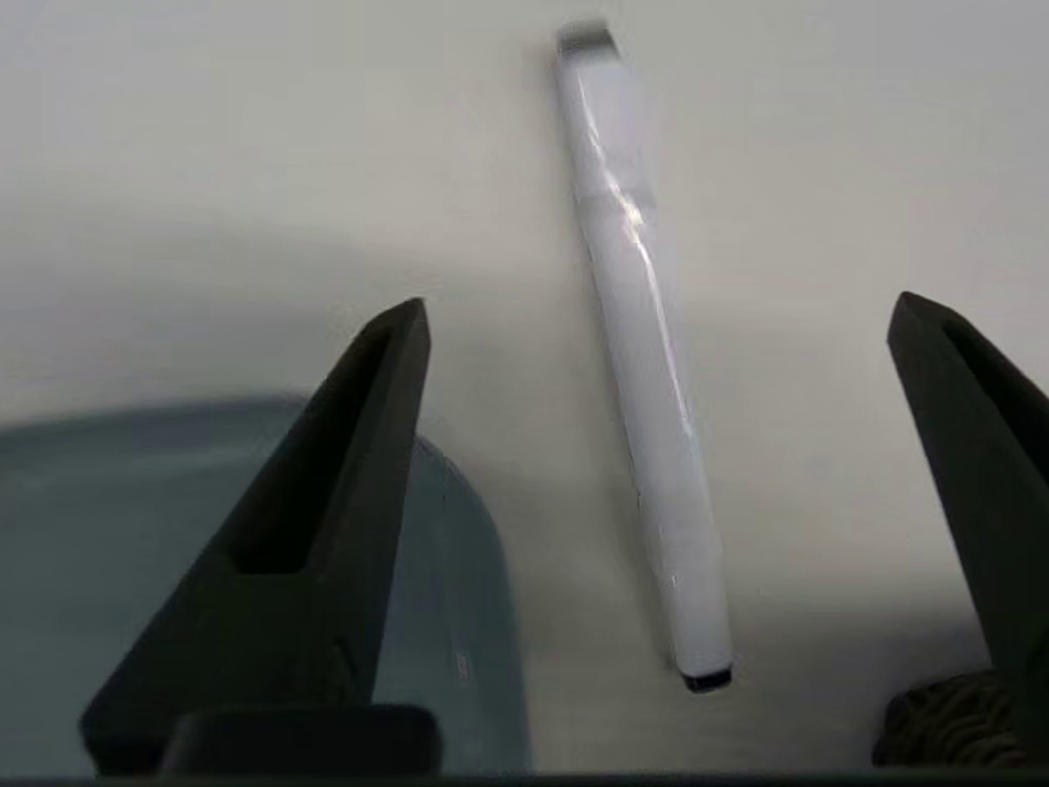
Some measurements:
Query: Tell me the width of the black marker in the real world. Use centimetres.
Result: 1.6 centimetres.
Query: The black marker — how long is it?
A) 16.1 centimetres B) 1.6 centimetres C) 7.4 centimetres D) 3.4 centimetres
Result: A
